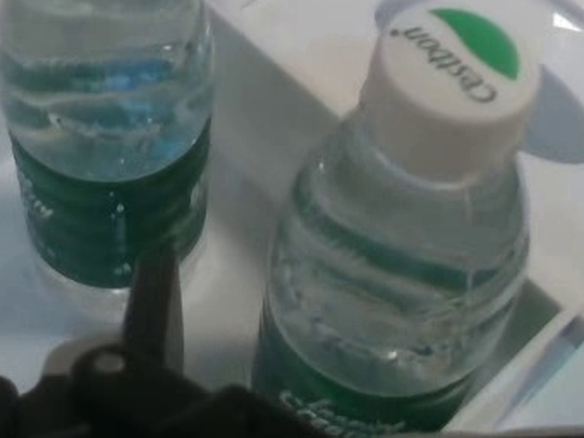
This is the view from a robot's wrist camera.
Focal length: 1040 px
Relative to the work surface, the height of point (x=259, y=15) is 7.6 cm.
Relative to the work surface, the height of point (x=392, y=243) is 14.5 cm.
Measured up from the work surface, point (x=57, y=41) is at 14.3 cm.
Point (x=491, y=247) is 14.2 cm above the work surface.
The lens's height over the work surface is 33.4 cm.
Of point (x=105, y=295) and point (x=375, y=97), point (x=375, y=97) is higher.
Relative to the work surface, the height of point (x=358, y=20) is 7.6 cm.
